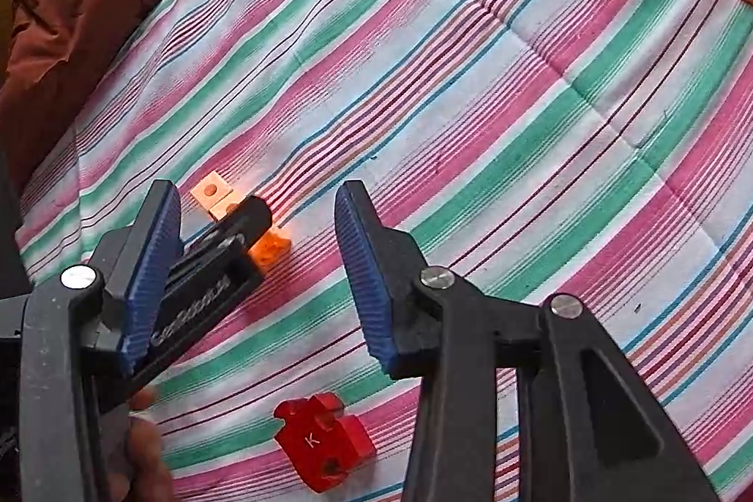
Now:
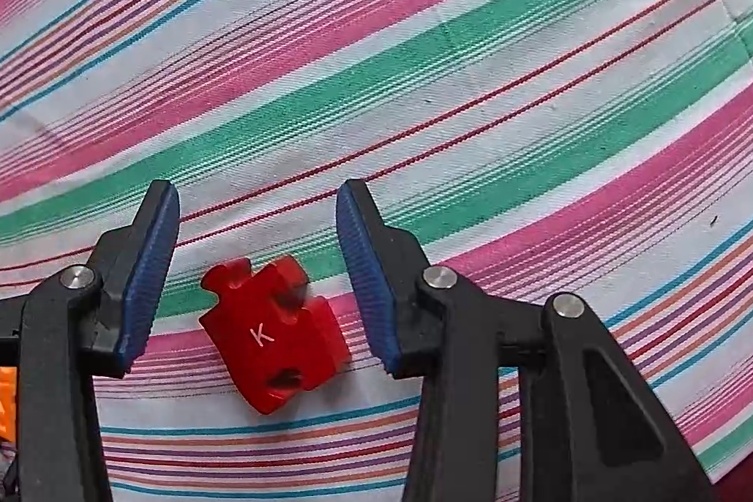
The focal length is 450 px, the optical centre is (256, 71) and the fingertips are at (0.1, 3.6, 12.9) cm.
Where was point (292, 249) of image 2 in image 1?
[331, 388]
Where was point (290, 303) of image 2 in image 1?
[328, 418]
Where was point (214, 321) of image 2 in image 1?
[283, 437]
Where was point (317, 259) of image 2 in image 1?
[347, 392]
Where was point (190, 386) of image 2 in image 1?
[274, 489]
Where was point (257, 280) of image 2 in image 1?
[307, 405]
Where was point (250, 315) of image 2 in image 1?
[304, 429]
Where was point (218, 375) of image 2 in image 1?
[292, 477]
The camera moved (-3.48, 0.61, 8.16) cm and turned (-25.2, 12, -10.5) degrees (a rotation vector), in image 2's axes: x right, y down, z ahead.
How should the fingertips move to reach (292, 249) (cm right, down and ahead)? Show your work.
Match in image 1: (331, 388)
Lens distortion: too large to triangulate
Estimated depth ≈ 12.5 cm
Right of the camera ≈ 1.1 cm
Down from the camera ≈ 5.2 cm
From the fingertips = (right, down, depth) - fingertips = (1.1, 5.2, 12.5) - (0.1, 3.6, 12.9) = (1.0, 1.6, -0.4) cm
Between the fingers? maybe
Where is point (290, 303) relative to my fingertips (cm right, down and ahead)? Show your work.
Match in image 1: (328, 418)
Lens distortion: too large to triangulate
Estimated depth ≈ 10.9 cm
Right of the camera ≈ 0.9 cm
Down from the camera ≈ 6.2 cm
From the fingertips = (right, down, depth) - fingertips = (0.9, 6.2, 10.9) - (0.1, 3.6, 12.9) = (0.8, 2.6, -2.0) cm
Between the fingers? no
